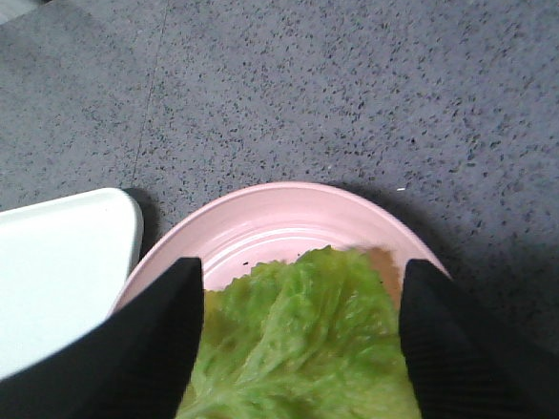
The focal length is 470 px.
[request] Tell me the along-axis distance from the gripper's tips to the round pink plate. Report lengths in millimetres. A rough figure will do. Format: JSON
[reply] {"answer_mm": 119}
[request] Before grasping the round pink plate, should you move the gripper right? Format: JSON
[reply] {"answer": false}
